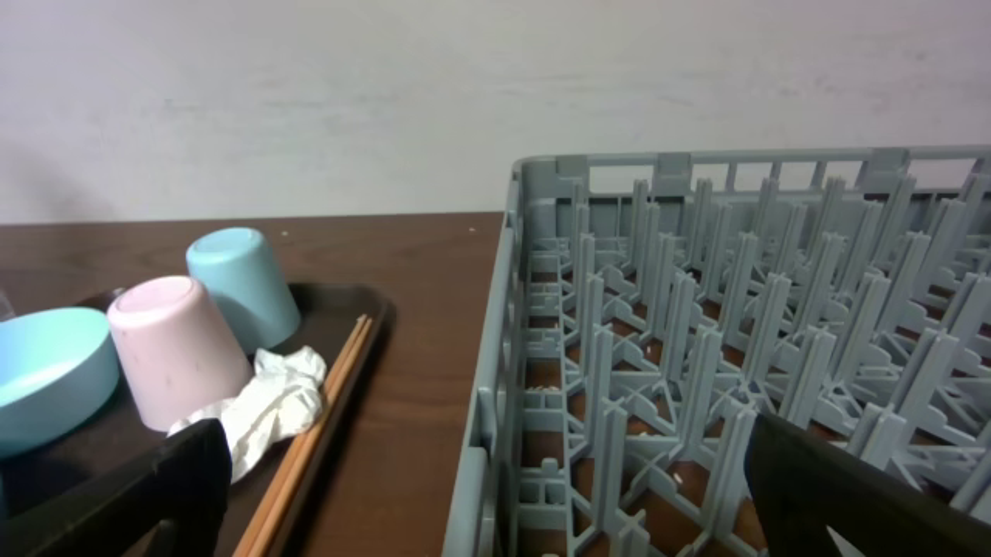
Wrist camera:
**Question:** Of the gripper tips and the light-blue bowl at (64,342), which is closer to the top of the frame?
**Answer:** the light-blue bowl at (64,342)

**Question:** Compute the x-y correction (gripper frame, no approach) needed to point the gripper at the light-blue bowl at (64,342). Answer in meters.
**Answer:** 0.331 to the left, 0.135 down

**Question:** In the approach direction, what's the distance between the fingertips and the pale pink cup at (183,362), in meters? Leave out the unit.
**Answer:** 0.190

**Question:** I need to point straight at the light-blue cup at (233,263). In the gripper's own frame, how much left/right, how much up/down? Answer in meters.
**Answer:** 0.191 to the left, 0.072 down

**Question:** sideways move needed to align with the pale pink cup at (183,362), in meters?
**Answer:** 0.195 to the left

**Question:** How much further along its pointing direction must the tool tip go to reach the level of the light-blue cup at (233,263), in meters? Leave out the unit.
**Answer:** 0.264

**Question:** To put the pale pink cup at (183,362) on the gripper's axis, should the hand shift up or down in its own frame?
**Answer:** down

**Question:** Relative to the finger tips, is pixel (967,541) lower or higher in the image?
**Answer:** lower

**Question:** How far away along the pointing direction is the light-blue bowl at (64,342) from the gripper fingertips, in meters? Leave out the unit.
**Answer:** 0.253

